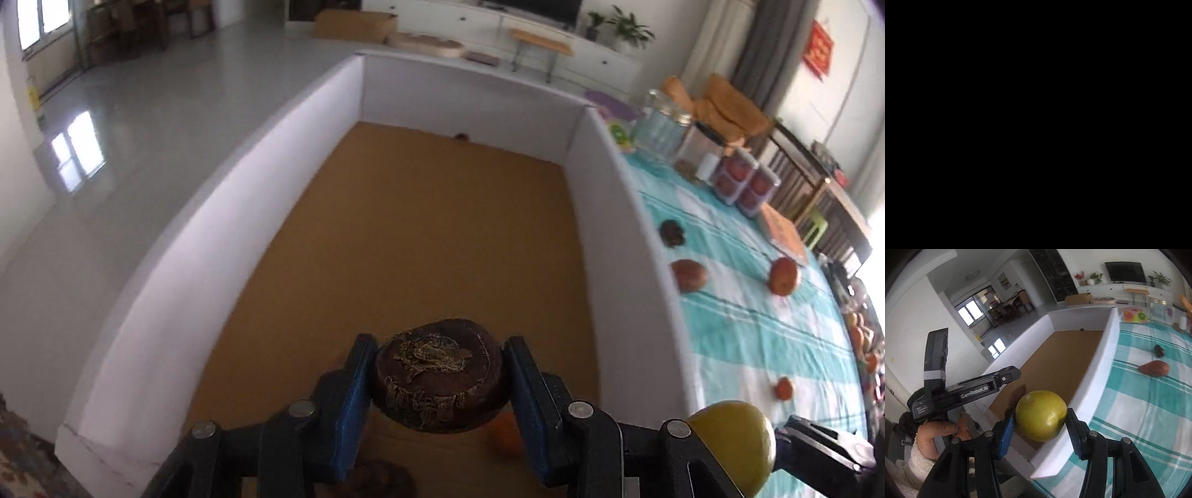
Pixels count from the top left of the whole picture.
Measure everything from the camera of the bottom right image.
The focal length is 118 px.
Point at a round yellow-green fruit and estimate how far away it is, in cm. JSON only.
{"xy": [1040, 415], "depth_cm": 9.3}
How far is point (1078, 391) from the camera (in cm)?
14.7
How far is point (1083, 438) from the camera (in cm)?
7.1
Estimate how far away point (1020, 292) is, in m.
3.089
